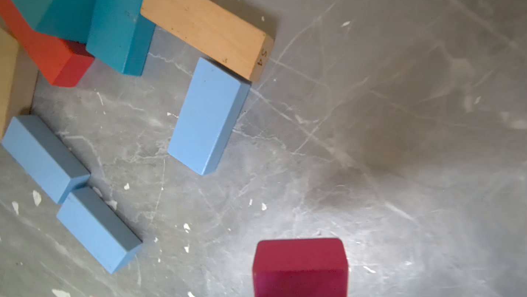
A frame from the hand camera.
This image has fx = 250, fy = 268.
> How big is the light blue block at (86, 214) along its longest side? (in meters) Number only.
0.063
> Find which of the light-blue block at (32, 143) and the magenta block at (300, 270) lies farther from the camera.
light-blue block
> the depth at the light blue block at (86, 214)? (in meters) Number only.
0.186
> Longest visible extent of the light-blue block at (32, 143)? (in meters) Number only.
0.066
